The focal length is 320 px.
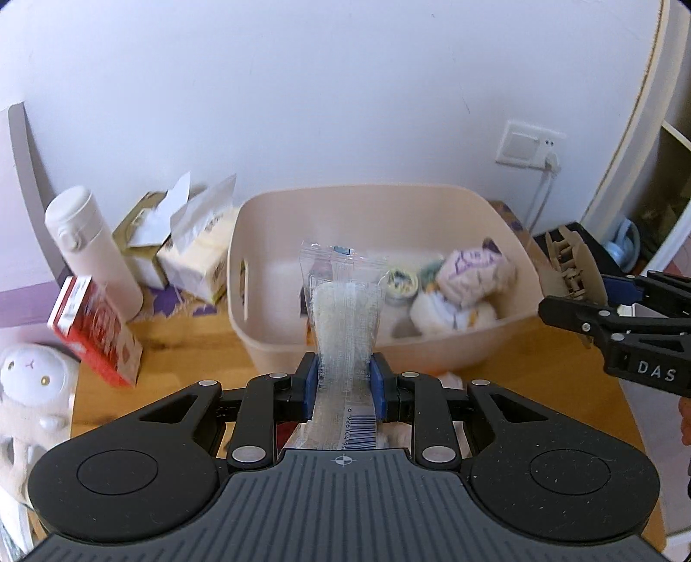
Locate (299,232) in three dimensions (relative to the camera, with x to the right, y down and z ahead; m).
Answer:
(-0.056, -0.073, 0.386)

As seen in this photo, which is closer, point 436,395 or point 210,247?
point 436,395

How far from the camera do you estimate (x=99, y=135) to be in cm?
34.6

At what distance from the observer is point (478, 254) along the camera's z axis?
1.105ft

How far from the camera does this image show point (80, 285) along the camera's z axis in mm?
228

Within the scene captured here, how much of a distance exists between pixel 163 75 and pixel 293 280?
0.355m

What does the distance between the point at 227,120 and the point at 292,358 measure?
0.362 m

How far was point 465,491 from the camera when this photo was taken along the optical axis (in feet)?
0.164

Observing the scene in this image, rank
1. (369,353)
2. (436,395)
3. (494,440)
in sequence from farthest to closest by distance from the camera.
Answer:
(369,353), (436,395), (494,440)

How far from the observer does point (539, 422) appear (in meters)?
0.067

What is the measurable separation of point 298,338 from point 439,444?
30.7cm

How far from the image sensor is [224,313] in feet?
1.235

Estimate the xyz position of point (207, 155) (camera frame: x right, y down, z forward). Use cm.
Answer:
(-21.2, -21.2, 43.5)

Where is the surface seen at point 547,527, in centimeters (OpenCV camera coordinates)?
(3.5, 4.1, 3.6)

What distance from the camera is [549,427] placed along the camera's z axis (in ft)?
0.210

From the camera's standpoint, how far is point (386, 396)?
0.102m

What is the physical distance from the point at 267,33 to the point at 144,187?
1.036ft

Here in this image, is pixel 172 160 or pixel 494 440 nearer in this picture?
pixel 494 440

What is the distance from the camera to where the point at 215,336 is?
0.353 meters

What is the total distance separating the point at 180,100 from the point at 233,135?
4.06 inches

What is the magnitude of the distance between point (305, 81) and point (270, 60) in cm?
5.8

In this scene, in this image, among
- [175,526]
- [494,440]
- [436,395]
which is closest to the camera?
[175,526]
